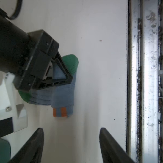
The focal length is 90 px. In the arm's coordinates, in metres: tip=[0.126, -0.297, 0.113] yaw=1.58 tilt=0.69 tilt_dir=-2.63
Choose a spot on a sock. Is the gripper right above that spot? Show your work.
Sock: at (63, 97)
Where the gripper would land: (89, 113)
Gap right in the picture ≈ -0.043 m
Gap up in the picture ≈ 0.032 m
Picture right, in the arm's axes = (cos(yaw), sin(yaw)) = (cos(1.58), sin(1.58)) = (-0.009, 1.000)
Picture up, in the arm's axes = (-sin(yaw), cos(yaw)) = (-1.000, -0.009)
Move = gap right × picture right + gap up × picture up = -0.043 × (-0.009, 1.000) + 0.032 × (-1.000, -0.009) = (-0.032, -0.043) m
Target = tip + move = (0.126, -0.297) + (-0.032, -0.043) = (0.094, -0.340) m
Length of the move = √((-0.032)² + (-0.043)²) = 0.054 m
Lined up (within 0.02 m)? 0.054 ≥ 0.02, so no
